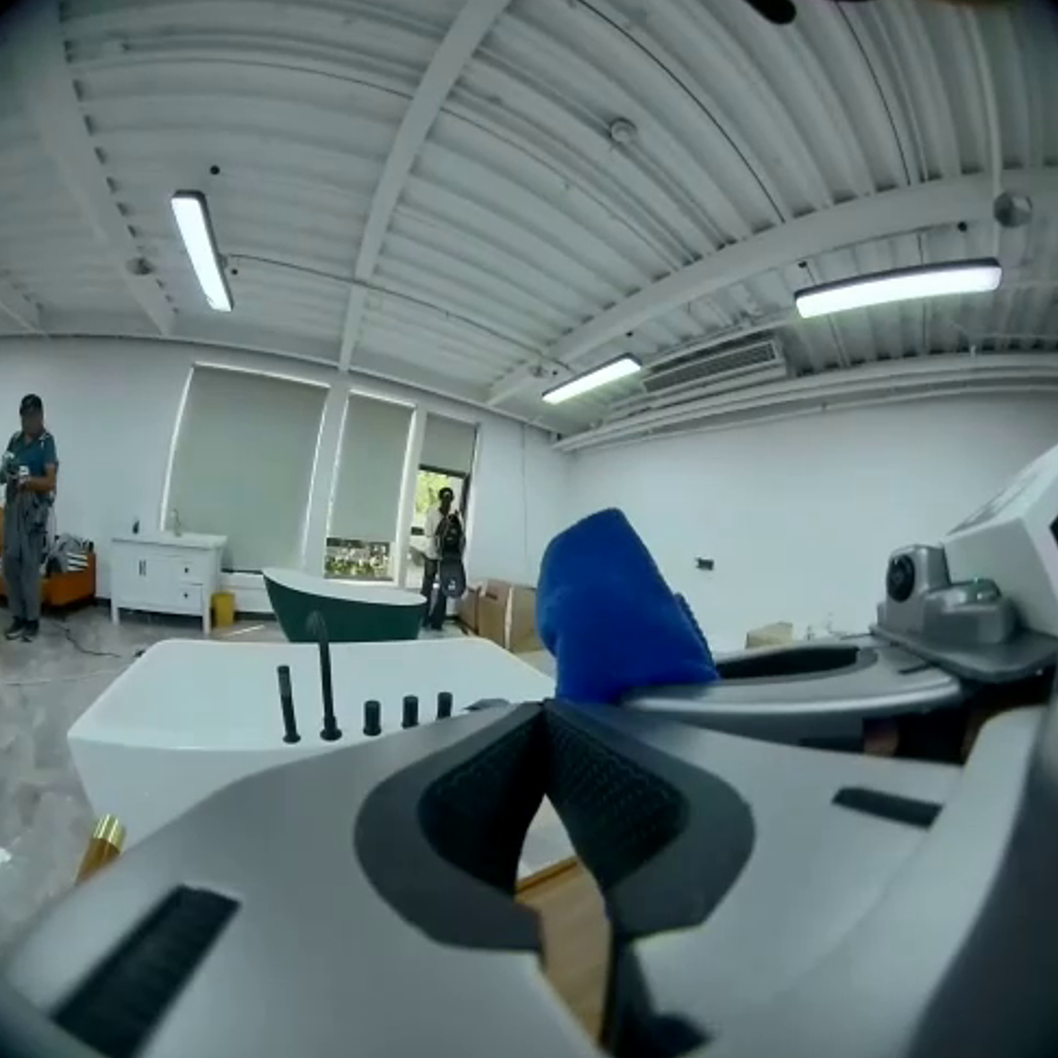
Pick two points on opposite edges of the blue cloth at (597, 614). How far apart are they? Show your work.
Actual span ≈ 4.8 cm
Endpoints: (541, 631), (670, 592)
Span in pixels = √((670 - 541)² + (631 - 592)²) = 135 px
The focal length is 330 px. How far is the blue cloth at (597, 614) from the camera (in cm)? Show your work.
Depth = focal length · actual span / span in pixels = 330 · 4.8 / 135 = 11.7 cm
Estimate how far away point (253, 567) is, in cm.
270.3
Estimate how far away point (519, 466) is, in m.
4.286
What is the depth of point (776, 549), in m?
2.586
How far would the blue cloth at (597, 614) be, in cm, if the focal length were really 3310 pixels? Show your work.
Depth = focal length · actual span / span in pixels = 3310 · 4.8 / 135 = 117.7 cm
